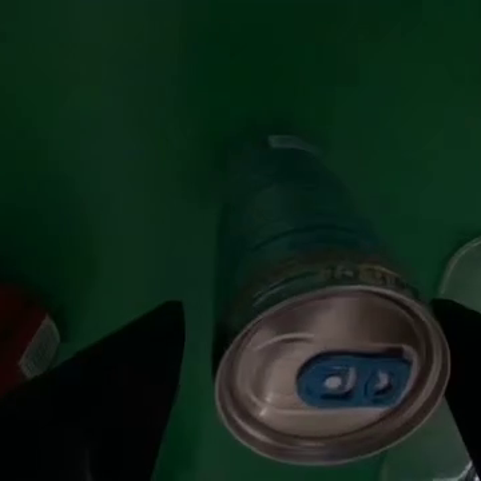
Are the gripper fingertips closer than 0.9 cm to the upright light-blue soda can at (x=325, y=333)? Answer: no
